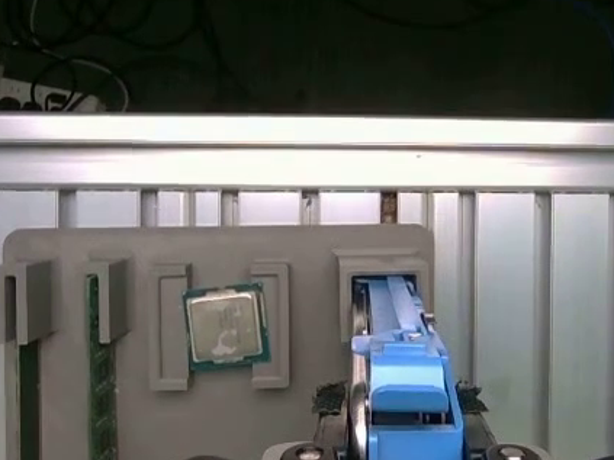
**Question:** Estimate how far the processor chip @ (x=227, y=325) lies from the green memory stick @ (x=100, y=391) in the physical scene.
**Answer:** ~6 cm

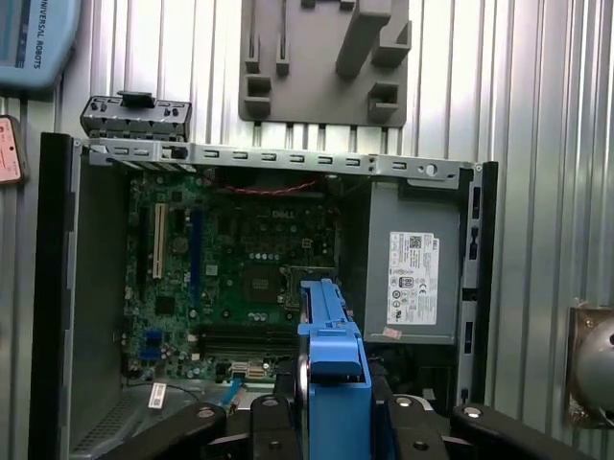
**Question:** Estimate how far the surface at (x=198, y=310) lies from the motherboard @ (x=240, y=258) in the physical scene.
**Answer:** ~8 cm

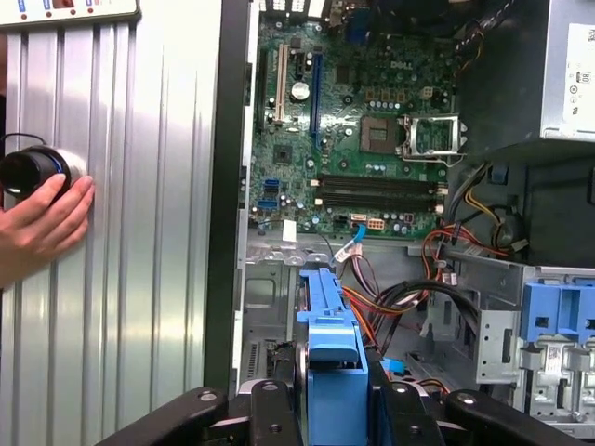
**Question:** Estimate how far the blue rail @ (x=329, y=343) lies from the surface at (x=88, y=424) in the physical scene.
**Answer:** ~45 cm

